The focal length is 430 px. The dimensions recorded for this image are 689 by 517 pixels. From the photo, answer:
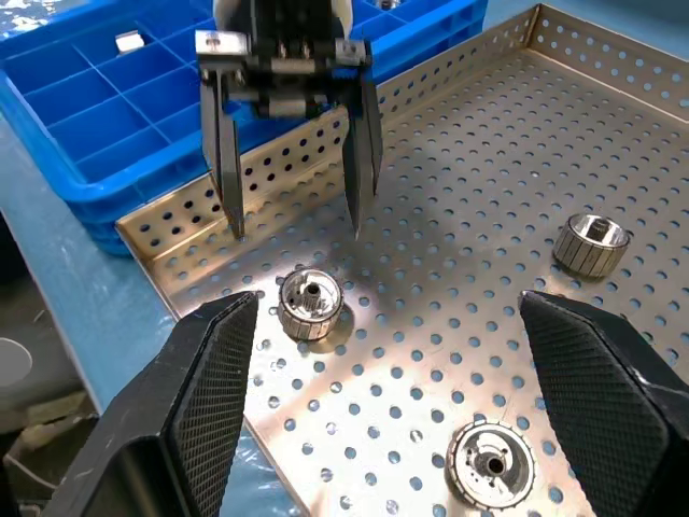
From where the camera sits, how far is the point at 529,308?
0.098 meters

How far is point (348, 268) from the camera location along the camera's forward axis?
0.844 feet

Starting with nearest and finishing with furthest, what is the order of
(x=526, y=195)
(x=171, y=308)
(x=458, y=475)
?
(x=458, y=475) < (x=171, y=308) < (x=526, y=195)

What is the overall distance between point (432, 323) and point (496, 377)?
43mm

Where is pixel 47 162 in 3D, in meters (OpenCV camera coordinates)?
(-0.161, -0.055, 0.233)

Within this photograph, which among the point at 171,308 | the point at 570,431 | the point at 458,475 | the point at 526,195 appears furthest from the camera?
the point at 526,195

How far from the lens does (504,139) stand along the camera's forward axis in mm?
322

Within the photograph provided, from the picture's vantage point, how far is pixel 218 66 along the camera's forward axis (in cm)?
18.8

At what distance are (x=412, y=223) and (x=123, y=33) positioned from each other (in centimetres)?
30.9

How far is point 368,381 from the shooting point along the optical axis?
0.219 meters

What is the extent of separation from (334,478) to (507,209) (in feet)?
0.651

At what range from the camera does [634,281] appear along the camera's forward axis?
0.247 meters

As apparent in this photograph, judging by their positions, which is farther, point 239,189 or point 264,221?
point 264,221

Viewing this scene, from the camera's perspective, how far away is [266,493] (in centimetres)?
18.1

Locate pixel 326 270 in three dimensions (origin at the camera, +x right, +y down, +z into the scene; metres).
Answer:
(-0.006, 0.007, 0.257)

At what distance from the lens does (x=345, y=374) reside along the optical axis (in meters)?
0.221

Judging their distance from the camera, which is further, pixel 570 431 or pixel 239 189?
pixel 239 189

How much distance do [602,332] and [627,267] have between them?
0.726 ft

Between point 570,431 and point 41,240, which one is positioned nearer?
point 570,431

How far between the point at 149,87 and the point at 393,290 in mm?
239

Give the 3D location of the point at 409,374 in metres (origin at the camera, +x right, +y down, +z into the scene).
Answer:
(0.038, 0.060, 0.220)

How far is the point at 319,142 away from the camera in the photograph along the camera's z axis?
0.296 metres

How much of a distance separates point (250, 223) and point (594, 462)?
0.237m
